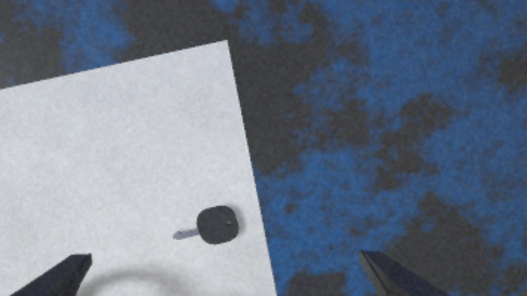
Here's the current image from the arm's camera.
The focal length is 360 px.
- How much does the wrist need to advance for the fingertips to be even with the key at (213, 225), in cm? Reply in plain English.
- Along the gripper's pointing direction, the key at (213, 225) lies ahead of the fingertips by 10.7 centimetres.
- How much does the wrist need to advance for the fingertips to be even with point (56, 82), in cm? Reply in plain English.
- Along the gripper's pointing direction, point (56, 82) lies ahead of the fingertips by 11.2 centimetres.
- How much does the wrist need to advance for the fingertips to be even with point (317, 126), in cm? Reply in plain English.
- Along the gripper's pointing direction, point (317, 126) lies ahead of the fingertips by 11.0 centimetres.
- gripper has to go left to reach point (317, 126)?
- No
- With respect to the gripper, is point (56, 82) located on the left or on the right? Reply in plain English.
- In this image, point (56, 82) sits on the gripper's left.
